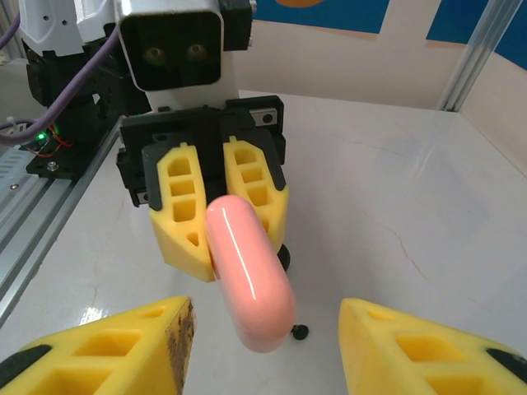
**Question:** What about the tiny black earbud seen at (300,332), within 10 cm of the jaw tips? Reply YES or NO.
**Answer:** NO

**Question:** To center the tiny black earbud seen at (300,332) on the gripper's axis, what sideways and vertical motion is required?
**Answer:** 3.4 cm right / 17.3 cm down

